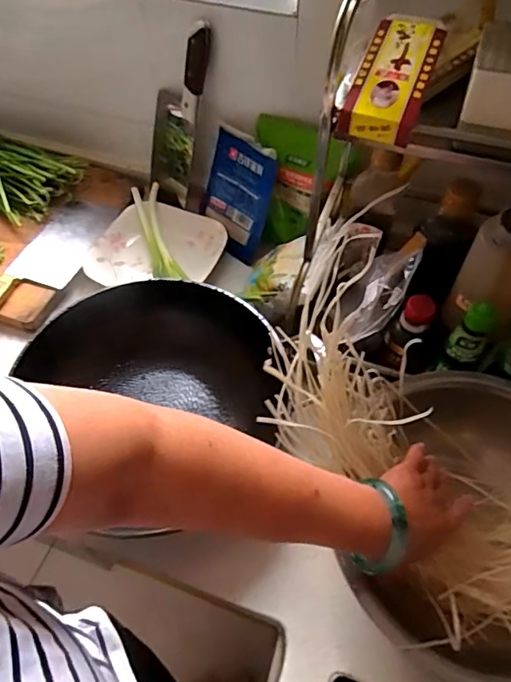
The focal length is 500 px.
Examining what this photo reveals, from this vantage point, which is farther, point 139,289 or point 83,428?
point 139,289

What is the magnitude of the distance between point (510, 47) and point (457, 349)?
0.302m

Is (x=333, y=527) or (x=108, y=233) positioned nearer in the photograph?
(x=333, y=527)

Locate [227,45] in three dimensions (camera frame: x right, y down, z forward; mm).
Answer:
(-39, -405, 691)

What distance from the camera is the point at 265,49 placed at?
27.18 inches

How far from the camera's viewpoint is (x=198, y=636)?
114.7 cm

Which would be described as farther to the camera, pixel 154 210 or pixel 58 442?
pixel 154 210

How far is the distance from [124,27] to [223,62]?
0.515 ft

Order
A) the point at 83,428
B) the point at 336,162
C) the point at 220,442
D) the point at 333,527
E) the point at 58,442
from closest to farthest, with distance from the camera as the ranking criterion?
the point at 58,442 → the point at 83,428 → the point at 220,442 → the point at 333,527 → the point at 336,162

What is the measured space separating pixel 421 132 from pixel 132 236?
1.737 feet

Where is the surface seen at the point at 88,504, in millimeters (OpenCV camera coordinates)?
(-96, 94, 290)

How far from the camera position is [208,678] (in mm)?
1111

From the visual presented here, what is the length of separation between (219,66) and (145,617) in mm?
1144

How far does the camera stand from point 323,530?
371 millimetres

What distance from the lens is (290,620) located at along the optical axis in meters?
0.524

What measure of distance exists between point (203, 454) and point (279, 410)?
0.161 metres

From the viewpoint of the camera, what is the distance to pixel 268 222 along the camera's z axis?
77.6cm

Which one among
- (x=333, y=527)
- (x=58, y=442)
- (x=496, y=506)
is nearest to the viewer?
(x=58, y=442)

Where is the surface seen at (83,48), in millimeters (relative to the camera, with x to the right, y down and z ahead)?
(-266, -453, 781)

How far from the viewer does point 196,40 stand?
67.5cm

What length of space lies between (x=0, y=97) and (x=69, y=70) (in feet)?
0.513

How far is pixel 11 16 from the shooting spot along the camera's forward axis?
2.536 ft

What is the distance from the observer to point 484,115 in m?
0.415
